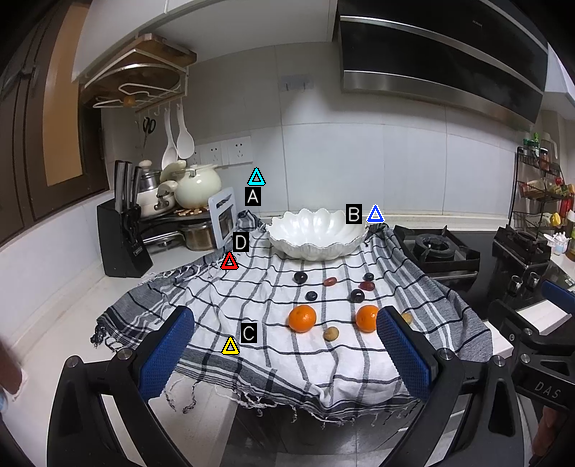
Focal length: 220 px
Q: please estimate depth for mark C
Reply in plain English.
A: 323 millimetres, roughly.
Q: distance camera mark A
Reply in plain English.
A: Approximately 727 millimetres.
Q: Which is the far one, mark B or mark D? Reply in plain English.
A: Mark B, by depth.
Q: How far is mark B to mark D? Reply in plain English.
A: Somewhere around 512 millimetres.
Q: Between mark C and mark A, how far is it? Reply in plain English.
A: Close to 563 millimetres.
